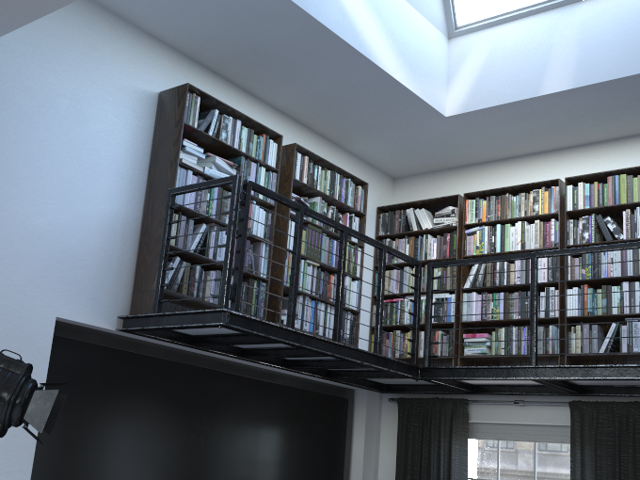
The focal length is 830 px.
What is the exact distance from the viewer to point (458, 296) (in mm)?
7247

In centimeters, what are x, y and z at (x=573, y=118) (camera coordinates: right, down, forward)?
(198, -96, 670)

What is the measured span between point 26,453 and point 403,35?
400cm

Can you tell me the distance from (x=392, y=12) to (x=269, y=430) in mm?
3354

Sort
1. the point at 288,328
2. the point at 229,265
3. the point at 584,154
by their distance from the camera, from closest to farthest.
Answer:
the point at 229,265 < the point at 288,328 < the point at 584,154

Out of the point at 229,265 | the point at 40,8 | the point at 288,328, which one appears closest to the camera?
the point at 40,8

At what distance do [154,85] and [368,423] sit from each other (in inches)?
141

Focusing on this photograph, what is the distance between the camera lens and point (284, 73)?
20.6 feet

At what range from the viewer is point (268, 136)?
6.45 meters

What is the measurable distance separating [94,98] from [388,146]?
9.75 feet

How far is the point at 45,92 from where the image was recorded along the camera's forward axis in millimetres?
5061

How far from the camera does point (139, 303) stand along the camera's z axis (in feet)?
17.6

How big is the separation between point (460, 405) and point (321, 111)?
2.73m

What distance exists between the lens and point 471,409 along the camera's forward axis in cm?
716

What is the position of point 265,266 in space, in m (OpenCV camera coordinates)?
(-0.40, 0.20, 6.14)

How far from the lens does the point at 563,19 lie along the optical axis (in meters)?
6.42

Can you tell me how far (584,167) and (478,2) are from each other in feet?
5.39

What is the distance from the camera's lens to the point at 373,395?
759cm

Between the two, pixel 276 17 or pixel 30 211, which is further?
pixel 276 17

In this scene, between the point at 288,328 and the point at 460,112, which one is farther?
the point at 460,112

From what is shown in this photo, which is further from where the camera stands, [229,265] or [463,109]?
[463,109]

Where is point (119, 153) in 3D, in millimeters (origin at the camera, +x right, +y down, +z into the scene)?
(-1338, -574, 5486)

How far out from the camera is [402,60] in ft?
20.8
